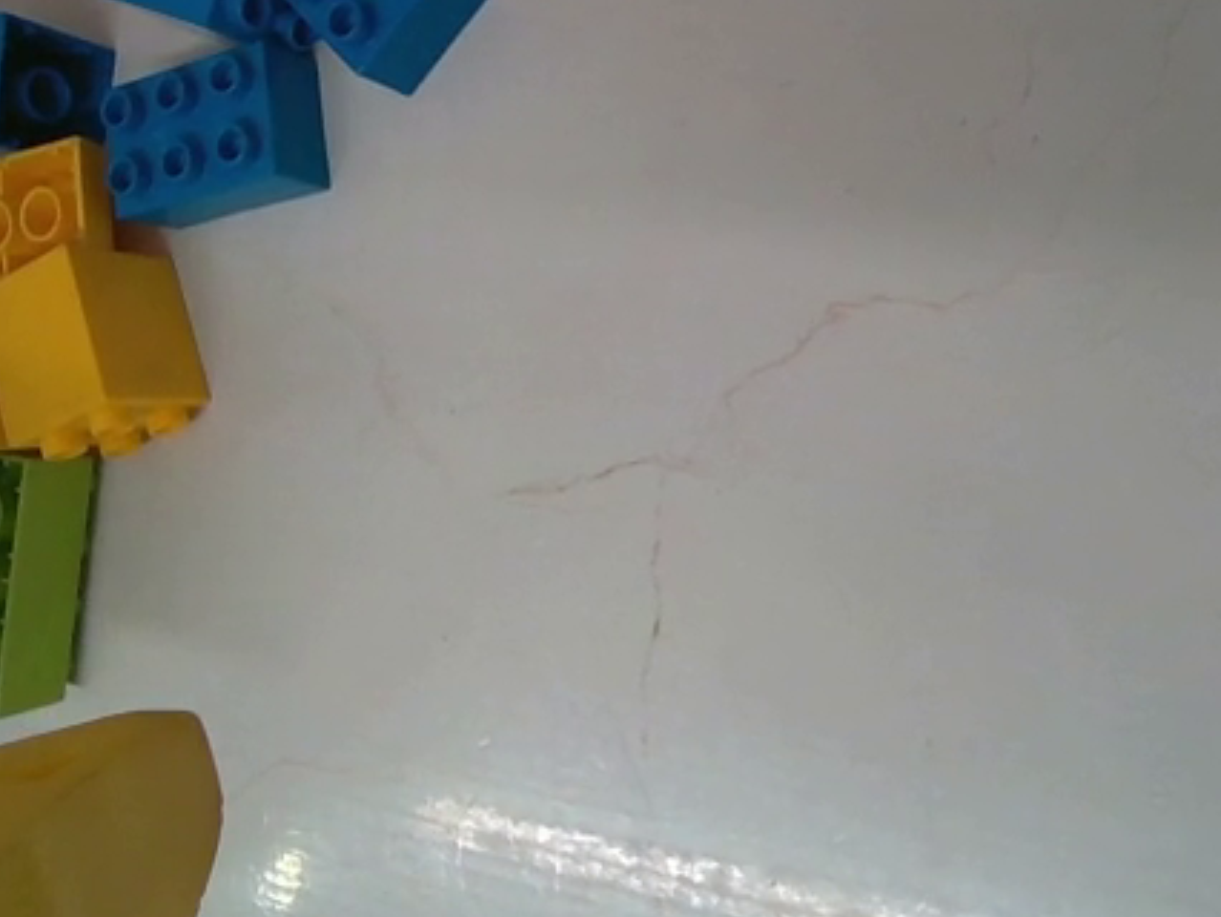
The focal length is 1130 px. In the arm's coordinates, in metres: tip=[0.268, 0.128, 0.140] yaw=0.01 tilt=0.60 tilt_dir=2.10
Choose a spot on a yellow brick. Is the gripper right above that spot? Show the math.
Yellow brick: at (87, 333)
Where the gripper would land: (947, 578)
Gap right in the picture ≈ -0.186 m
Gap up in the picture ≈ 0.048 m
Picture right, in the arm's axes = (cos(yaw), sin(yaw)) = (cos(0.01), sin(0.01)) = (1.000, 0.010)
Picture up, in the arm's axes = (-sin(yaw), cos(yaw)) = (-0.010, 1.000)
Move = gap right * picture right + gap up * picture up = -0.186 * (1.000, 0.010) + 0.048 * (-0.010, 1.000) = (-0.186, 0.046) m
Target = tip + move = (0.268, 0.128) + (-0.186, 0.046) = (0.082, 0.174) m
Distance to move = sqrt((-0.186)^2 + 0.046^2) = 0.192 m
Lined up (within 0.02 m)? 0.192 >= 0.02, so no
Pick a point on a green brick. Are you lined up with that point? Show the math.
Green brick: at (12, 520)
Where the gripper would land: (947, 578)
Gap right in the picture ≈ -0.222 m
Gap up in the picture ≈ 0.003 m
Picture right, in the arm's axes = (cos(yaw), sin(yaw)) = (cos(0.01), sin(0.01)) = (1.000, 0.010)
Picture up, in the arm's axes = (-sin(yaw), cos(yaw)) = (-0.010, 1.000)
Move = gap right * picture right + gap up * picture up = -0.222 * (1.000, 0.010) + 0.003 * (-0.010, 1.000) = (-0.222, 0.001) m
Target = tip + move = (0.268, 0.128) + (-0.222, 0.001) = (0.046, 0.129) m
Distance to move = sqrt((-0.222)^2 + 0.001^2) = 0.222 m
Lined up (within 0.02 m)? 0.222 >= 0.02, so no
